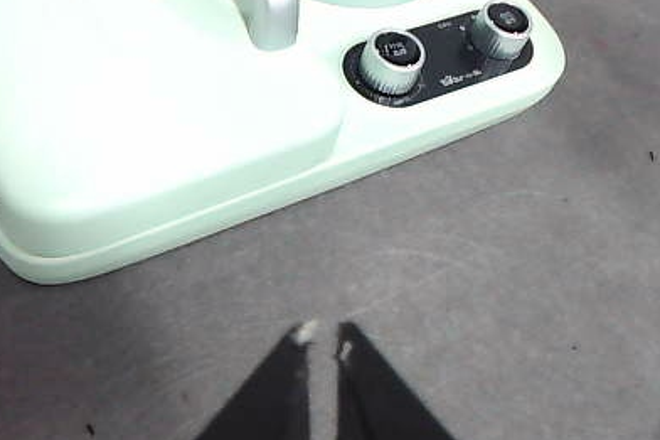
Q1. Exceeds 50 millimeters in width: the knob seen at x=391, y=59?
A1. no

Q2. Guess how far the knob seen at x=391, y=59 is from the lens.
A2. approx. 42.1 centimeters

